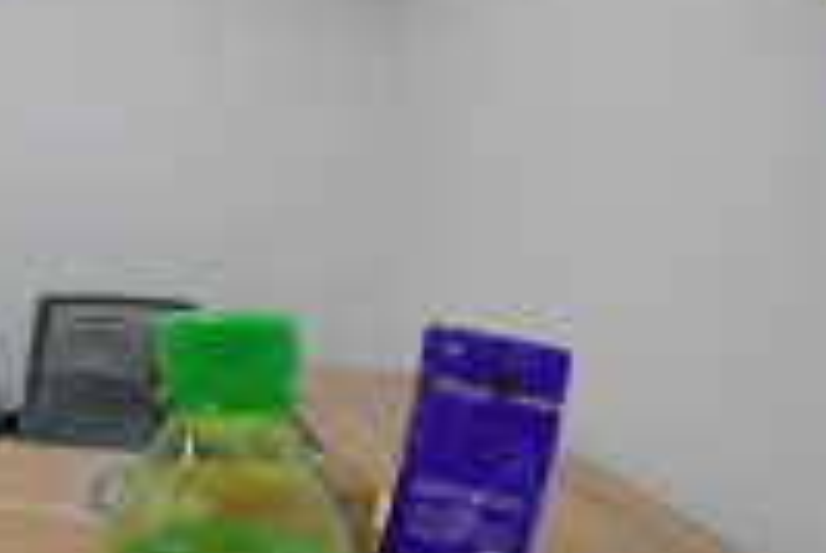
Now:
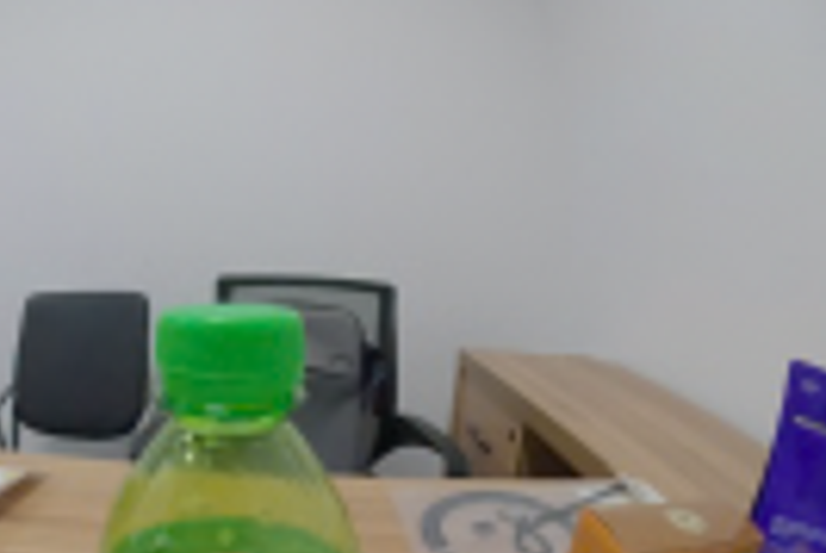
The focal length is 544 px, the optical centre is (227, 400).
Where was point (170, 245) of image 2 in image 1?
[12, 266]
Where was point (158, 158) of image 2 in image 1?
[7, 185]
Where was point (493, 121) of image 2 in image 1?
[323, 152]
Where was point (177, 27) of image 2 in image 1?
[38, 63]
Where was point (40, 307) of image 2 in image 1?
out of view
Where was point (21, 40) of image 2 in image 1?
out of view
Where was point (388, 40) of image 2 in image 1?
[228, 77]
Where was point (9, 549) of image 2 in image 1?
out of view
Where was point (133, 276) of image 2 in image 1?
out of view
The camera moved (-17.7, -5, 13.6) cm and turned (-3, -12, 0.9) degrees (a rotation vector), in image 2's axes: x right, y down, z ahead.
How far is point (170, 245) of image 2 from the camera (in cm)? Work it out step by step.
Same point in image 1: (12, 266)
Lens distortion: too large to triangulate
Depth: about 152.1 cm
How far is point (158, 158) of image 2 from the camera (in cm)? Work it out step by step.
Same point in image 1: (7, 185)
Lens distortion: too large to triangulate
Depth: about 145.4 cm
